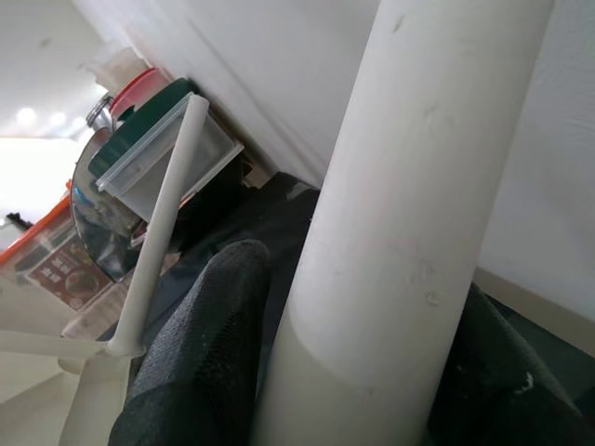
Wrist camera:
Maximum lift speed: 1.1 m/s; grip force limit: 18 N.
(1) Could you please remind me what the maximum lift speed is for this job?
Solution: 1.1 m/s
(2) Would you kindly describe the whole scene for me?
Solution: A thick, pale cylindrical object fills much of the view, with dark gripper fingers on either side of it. To the left there is a thin white bar or tube, and behind it are several containers with coloured lids. The view is tilted, with a plain, light-coloured surface in the background.
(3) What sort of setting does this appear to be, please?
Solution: An indoor storage area
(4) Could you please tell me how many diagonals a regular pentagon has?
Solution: A regular pentagon has five diagonals.
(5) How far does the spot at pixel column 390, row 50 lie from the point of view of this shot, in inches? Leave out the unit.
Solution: 2.5
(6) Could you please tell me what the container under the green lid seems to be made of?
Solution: It seems to be made of clear plastic.
